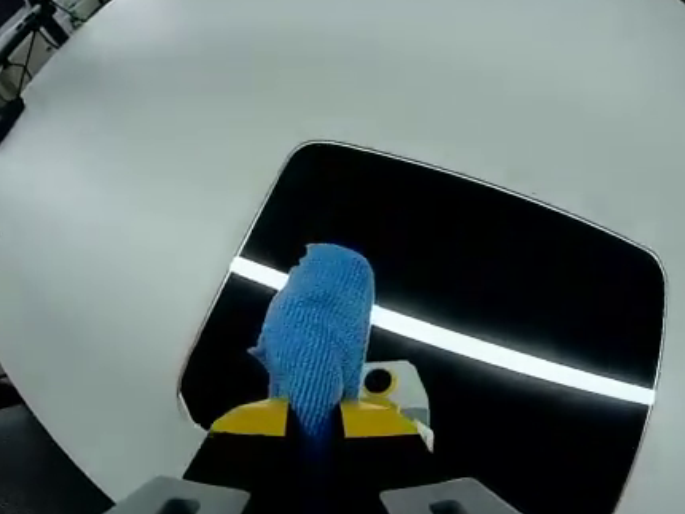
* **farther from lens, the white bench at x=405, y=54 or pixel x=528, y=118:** The white bench at x=405, y=54
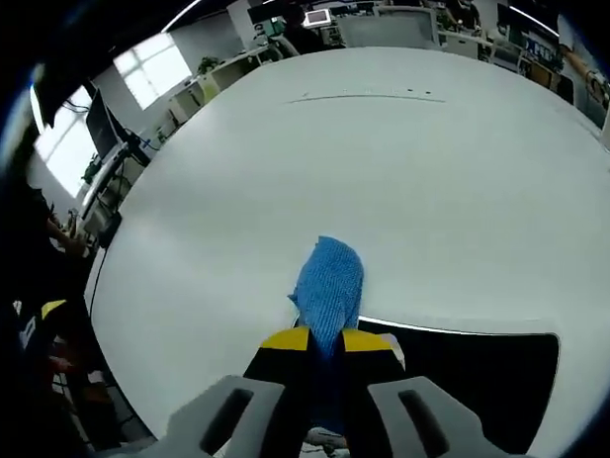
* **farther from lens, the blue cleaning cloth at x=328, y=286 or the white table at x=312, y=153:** The white table
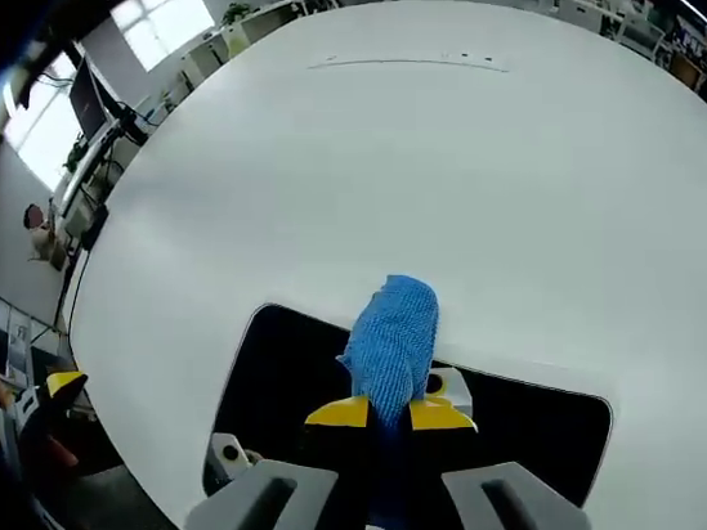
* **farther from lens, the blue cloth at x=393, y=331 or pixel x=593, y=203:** Pixel x=593, y=203
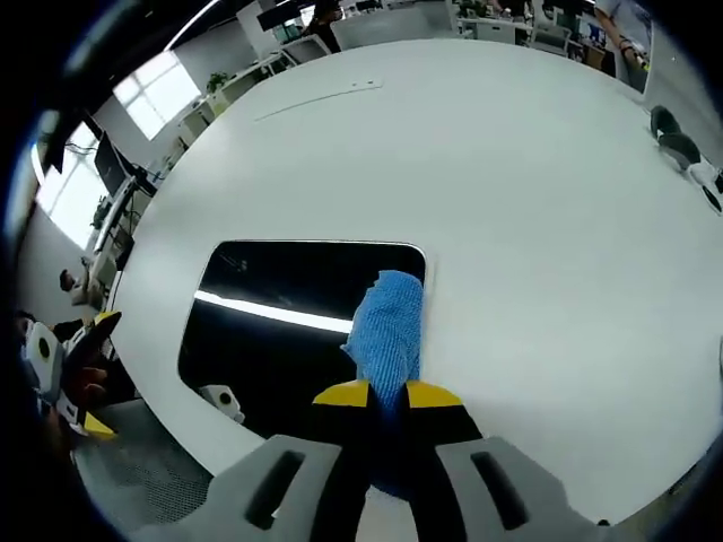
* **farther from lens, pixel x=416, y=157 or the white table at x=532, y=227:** Pixel x=416, y=157
